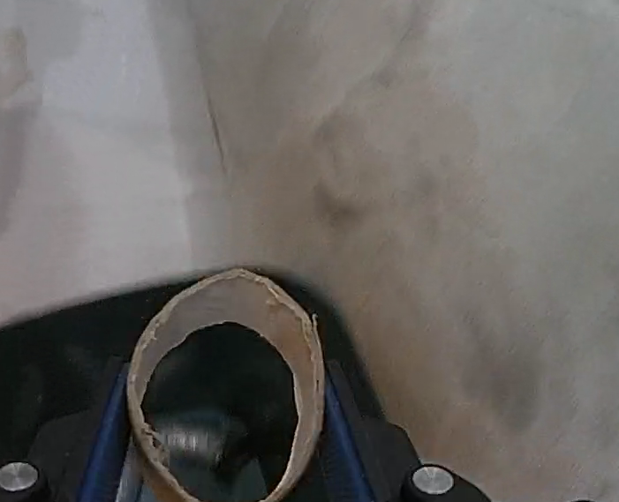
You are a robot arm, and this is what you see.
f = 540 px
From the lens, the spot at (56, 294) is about 21.3 inches away.
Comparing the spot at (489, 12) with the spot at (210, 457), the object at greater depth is the spot at (210, 457).
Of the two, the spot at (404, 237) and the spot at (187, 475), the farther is the spot at (187, 475).
